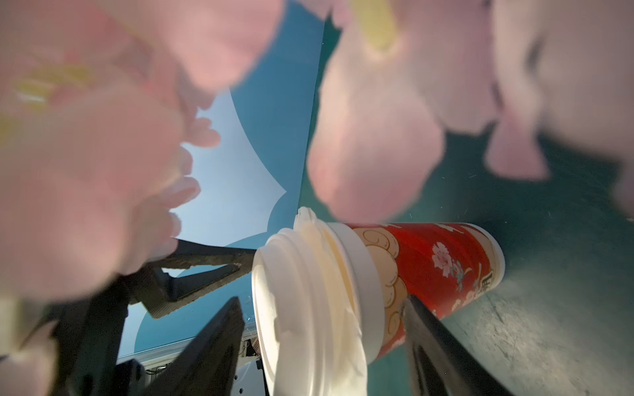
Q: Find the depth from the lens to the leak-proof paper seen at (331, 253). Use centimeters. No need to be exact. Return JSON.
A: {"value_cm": 11}
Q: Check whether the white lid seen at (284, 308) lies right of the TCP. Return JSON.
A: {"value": false}
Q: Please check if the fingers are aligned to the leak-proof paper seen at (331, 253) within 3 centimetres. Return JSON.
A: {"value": true}
